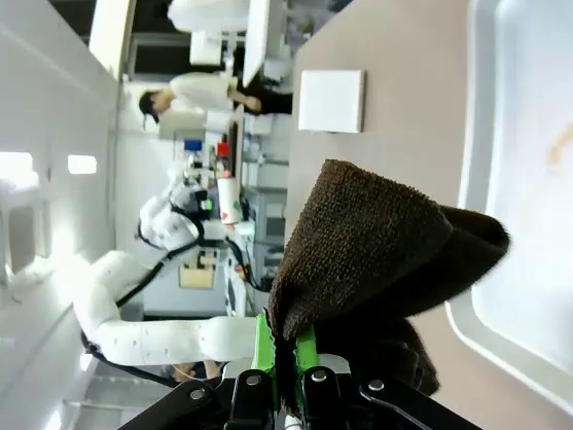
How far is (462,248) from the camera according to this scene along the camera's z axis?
119 millimetres

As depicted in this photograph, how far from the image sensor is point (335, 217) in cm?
12.0

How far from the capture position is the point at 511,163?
0.299 m

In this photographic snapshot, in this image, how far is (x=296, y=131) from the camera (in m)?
1.028

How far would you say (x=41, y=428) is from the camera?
93.80 inches

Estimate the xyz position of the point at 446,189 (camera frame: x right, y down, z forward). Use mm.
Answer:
(181, -29, 399)

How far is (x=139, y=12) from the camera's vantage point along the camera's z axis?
4842 mm

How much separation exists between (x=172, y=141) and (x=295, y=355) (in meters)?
5.690

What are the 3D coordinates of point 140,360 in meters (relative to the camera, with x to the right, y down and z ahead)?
(-0.344, 0.345, 0.801)

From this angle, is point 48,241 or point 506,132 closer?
point 506,132

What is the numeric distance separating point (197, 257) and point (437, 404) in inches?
125.48

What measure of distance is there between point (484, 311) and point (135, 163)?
18.361ft

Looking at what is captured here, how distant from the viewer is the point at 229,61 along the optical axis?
456.1 cm

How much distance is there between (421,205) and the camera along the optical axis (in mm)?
110

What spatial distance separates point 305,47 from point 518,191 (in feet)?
2.595

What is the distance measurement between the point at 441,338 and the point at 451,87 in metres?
0.285

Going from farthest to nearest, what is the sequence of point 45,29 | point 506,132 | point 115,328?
point 45,29 > point 115,328 > point 506,132

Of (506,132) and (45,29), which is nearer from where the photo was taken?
(506,132)

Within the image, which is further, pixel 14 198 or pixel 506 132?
pixel 14 198

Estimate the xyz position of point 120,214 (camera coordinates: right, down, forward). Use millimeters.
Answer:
(-2480, -16, 5282)

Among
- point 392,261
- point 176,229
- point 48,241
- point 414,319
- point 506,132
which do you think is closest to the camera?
point 392,261

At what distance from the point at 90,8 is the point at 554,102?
572.6 centimetres

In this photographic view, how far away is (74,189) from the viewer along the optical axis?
3.639 m
